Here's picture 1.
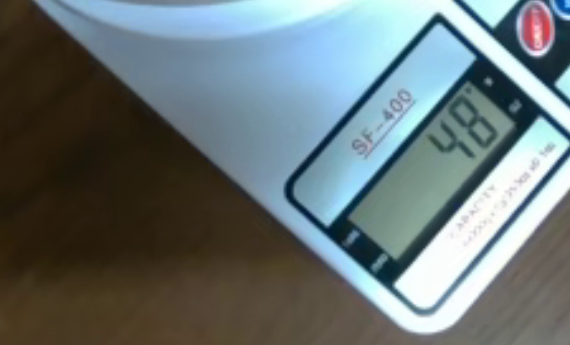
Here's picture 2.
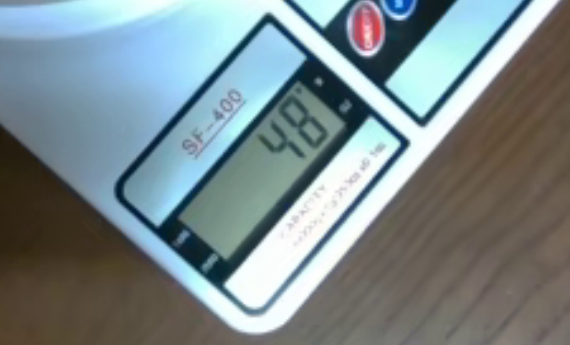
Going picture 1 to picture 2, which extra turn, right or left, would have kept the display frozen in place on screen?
Left

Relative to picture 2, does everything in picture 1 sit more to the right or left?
Right

